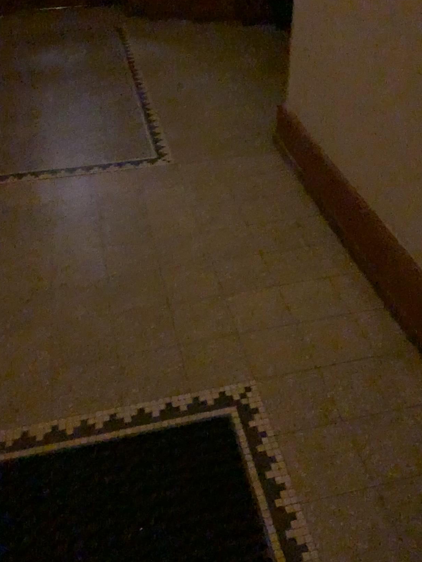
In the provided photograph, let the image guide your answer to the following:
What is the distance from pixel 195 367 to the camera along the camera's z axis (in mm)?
1732

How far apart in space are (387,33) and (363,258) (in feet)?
2.49

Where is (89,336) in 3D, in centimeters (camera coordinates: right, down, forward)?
(-40, 18, 184)

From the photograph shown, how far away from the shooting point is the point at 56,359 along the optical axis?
5.79 ft

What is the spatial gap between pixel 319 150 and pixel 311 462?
1380 millimetres

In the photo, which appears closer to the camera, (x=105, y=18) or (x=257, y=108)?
(x=257, y=108)

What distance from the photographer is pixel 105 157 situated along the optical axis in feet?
9.18

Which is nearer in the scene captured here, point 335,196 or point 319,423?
point 319,423

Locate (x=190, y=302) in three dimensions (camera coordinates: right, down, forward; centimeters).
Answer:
(-7, 8, 196)

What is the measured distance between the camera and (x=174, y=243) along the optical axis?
7.32ft

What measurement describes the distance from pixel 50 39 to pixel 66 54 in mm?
412

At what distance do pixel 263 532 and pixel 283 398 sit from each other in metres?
0.41

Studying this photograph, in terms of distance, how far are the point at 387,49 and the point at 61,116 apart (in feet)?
6.90

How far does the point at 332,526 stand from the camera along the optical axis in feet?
4.36

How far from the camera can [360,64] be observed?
6.05 feet

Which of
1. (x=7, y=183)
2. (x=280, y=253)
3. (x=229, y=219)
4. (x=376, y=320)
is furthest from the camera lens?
(x=7, y=183)

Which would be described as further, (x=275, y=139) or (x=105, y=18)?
(x=105, y=18)

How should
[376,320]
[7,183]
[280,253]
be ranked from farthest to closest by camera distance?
1. [7,183]
2. [280,253]
3. [376,320]

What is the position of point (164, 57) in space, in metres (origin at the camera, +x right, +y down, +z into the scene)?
(-0.33, -1.62, 3.96)

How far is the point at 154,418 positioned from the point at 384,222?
100 centimetres

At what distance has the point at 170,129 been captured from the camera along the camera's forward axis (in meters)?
3.03

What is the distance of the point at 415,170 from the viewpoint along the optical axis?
1.62 metres

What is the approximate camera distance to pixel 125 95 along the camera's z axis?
11.2 ft
